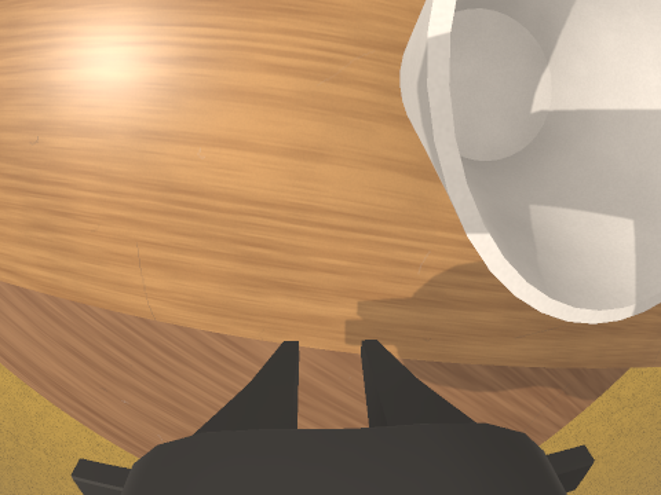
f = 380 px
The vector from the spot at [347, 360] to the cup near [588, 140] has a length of five inches.
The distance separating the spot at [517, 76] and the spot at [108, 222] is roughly six inches.
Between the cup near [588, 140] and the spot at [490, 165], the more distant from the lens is the spot at [490, 165].
